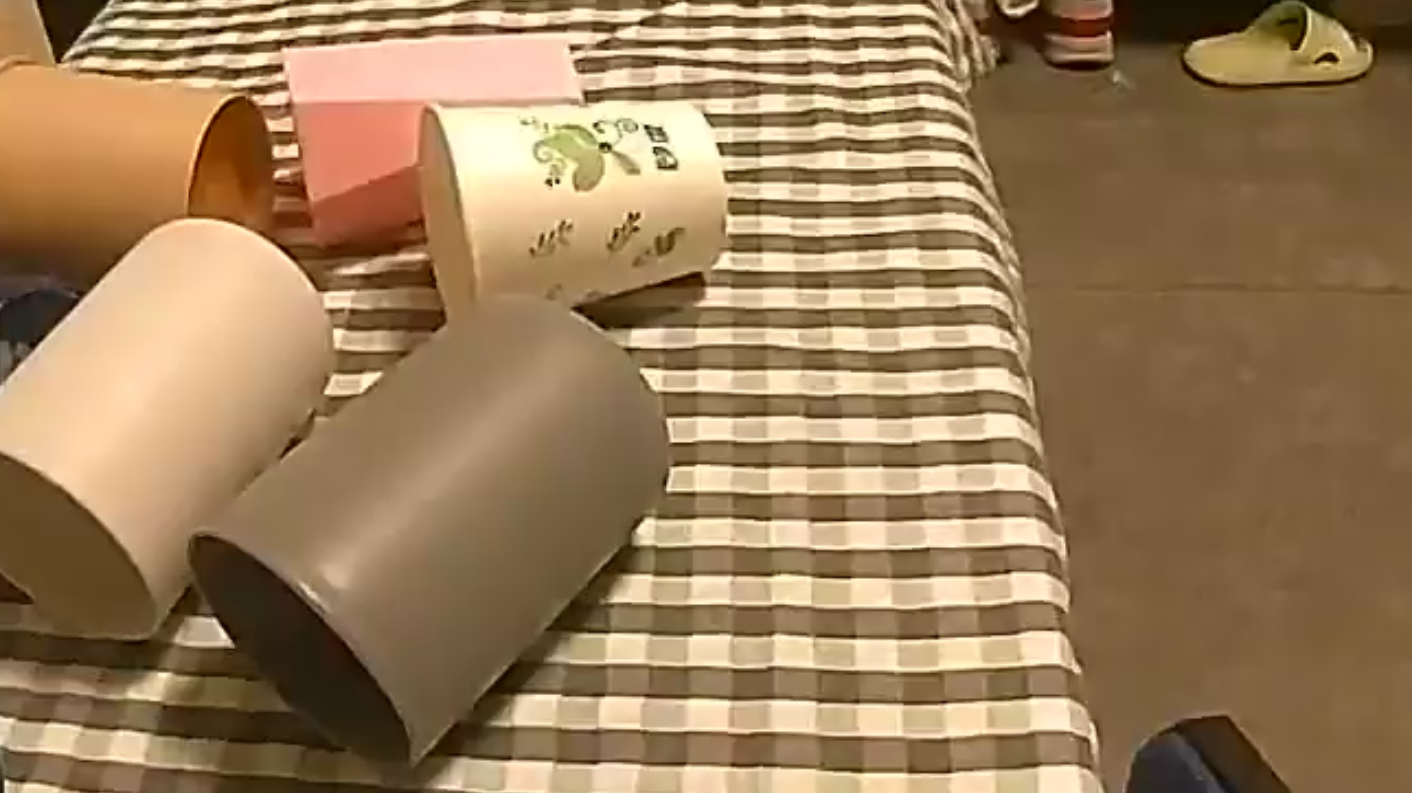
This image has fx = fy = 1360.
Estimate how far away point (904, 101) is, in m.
0.493
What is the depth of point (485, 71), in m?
0.445
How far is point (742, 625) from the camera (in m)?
0.326
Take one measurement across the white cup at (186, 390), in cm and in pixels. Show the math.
Actual size: about 11.5 cm
Edge pixels: (10, 582), (299, 269)
Size in the image = sqrt((299 - 10)^2 + (582 - 269)^2) = 426 px
